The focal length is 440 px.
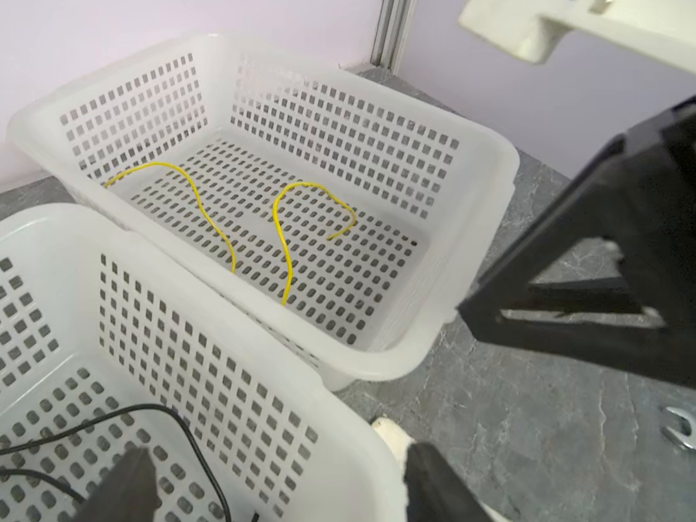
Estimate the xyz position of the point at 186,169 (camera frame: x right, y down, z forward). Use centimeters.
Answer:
(-17.5, -9.3, 44.5)

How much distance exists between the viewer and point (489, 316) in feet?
0.579

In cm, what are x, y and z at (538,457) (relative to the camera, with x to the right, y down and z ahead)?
(12.4, 12.2, 33.4)

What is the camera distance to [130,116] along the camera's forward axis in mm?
391

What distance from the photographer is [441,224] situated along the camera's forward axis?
430 mm

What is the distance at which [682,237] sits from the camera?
0.130 m

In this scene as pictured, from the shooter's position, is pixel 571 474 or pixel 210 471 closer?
pixel 210 471

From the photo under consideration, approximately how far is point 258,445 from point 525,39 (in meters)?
0.212

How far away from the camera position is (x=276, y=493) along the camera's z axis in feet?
0.810

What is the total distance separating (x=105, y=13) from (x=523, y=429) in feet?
1.659

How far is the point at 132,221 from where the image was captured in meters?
0.254

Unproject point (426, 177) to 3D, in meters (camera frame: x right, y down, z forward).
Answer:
(0.071, -0.074, 0.425)

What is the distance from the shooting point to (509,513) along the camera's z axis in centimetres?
30.7

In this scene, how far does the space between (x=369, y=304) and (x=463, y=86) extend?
0.426 metres

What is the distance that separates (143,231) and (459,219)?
0.252 m

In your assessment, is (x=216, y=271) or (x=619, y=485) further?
(x=619, y=485)

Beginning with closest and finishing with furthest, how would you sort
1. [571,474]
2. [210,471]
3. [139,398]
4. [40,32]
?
1. [210,471]
2. [139,398]
3. [571,474]
4. [40,32]

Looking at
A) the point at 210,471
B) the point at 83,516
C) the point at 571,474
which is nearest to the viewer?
the point at 83,516

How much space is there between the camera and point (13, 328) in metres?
0.247

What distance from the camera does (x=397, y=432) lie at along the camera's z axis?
31.7 cm

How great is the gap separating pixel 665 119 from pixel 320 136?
33.5 cm

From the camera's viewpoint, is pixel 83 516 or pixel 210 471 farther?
pixel 210 471

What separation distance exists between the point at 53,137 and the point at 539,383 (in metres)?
0.431
